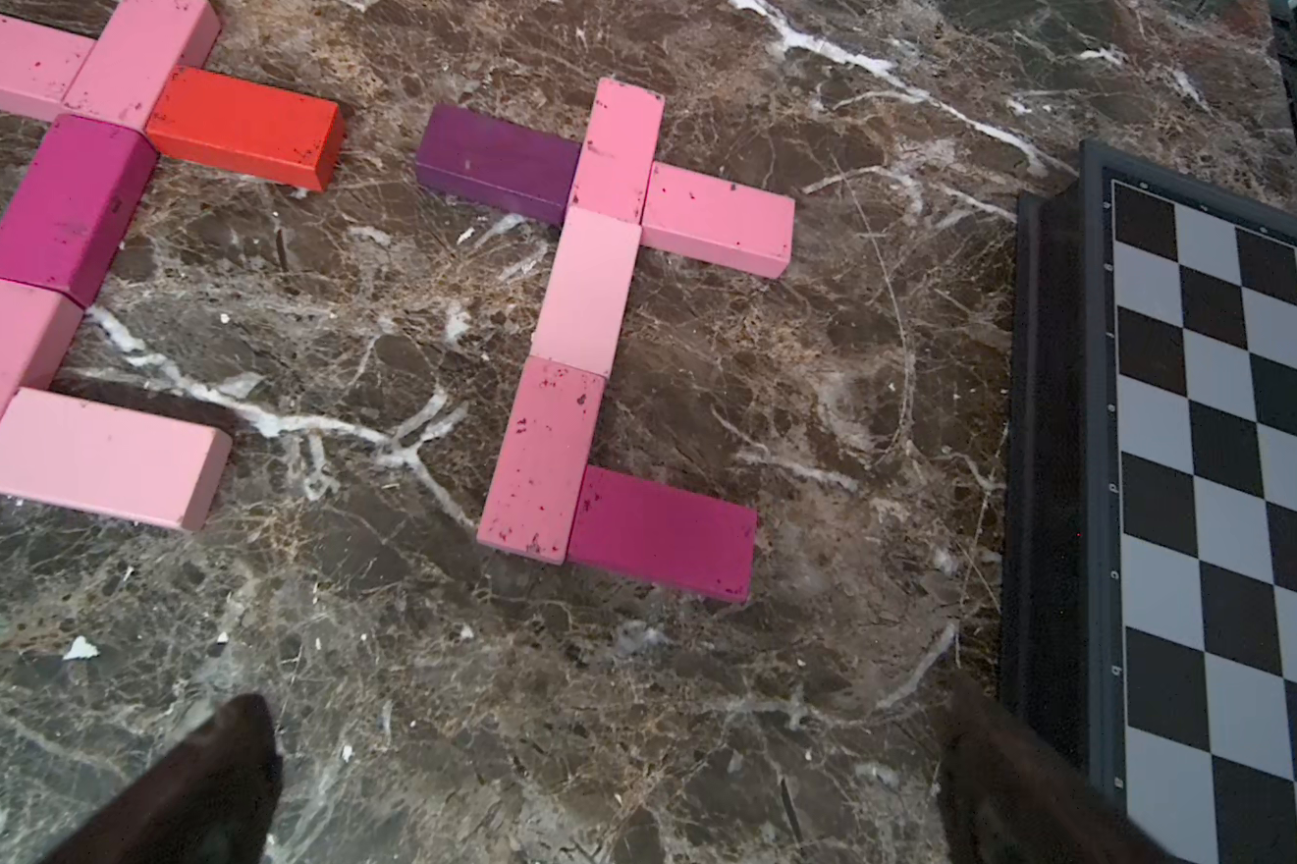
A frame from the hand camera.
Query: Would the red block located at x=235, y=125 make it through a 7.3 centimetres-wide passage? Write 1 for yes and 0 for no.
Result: 1
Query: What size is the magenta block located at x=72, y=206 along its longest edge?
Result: 5.9 centimetres
